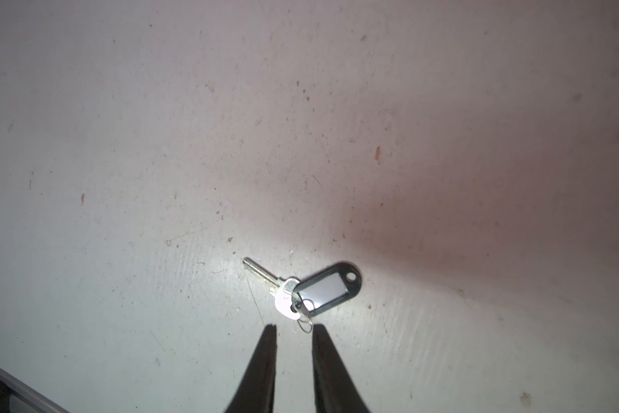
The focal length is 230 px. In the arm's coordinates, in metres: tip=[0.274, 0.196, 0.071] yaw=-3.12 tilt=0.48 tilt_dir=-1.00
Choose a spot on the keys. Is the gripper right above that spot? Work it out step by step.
Keys: at (295, 289)
Where the gripper would land: (318, 283)
Offset right in the image ≈ -0.015 m
Offset up in the image ≈ -0.007 m
Image right, in the arm's axes = (cos(yaw), sin(yaw)) = (cos(-3.12), sin(-3.12)) = (-1.000, -0.022)
Image up, in the arm's axes = (-sin(yaw), cos(yaw)) = (0.022, -1.000)
Move = offset right × image right + offset up × image up = -0.015 × (-1.000, -0.022) + (-0.007) × (0.022, -1.000) = (0.015, 0.007) m
Target = tip + move = (0.274, 0.196) + (0.015, 0.007) = (0.289, 0.203) m
Distance to move = √(0.015² + 0.007²) = 0.017 m
Lined up (within 0.02 m)? 0.017 < 0.02, so yes
